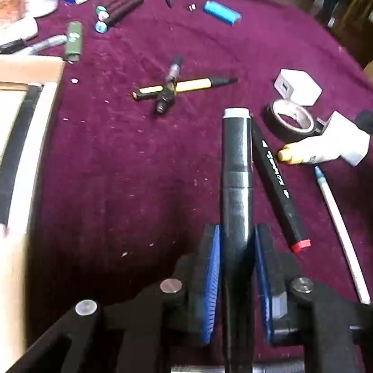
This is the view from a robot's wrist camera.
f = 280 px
[request] Between the table at pixel (130, 179) and the black marker at pixel (237, 196), which is further from where the shot was taken? Reply in plain English.
[reply] Depth comparison of the black marker at pixel (237, 196) and the table at pixel (130, 179): the farther is the table.
[request] Depth reading at the point at (324, 162)? Reply in plain English.
[reply] The point at (324, 162) lies at roughly 10.3 inches from the camera.
[request] How much more distant from the viewpoint is the point at (136, 258) than the point at (81, 354)? Reply in plain English.
[reply] Seen from the camera, the point at (136, 258) lies further off than the point at (81, 354) by about 4.8 inches.
[request] How far does the point at (274, 232) lie from the point of view of this shot? Reply in plain English.
[reply] The distance between the lens and the point at (274, 232) is 8.3 inches.
[request] For this image, determine the depth of the point at (340, 346). Reply in plain English.
[reply] The camera's distance to the point at (340, 346) comes out to 2.0 inches.
[request] Which of the two, the point at (328, 22) or the point at (204, 330), is further from the camera? Reply in plain English.
[reply] Of the point at (328, 22) and the point at (204, 330), the more remote from the camera is the point at (328, 22).
[request] If you stretched a string from the table at pixel (130, 179) straight to the black marker at pixel (237, 196), how long would it be? Reply in plain English.
[reply] Measured point to point, the table at pixel (130, 179) and the black marker at pixel (237, 196) are 4.4 inches apart.
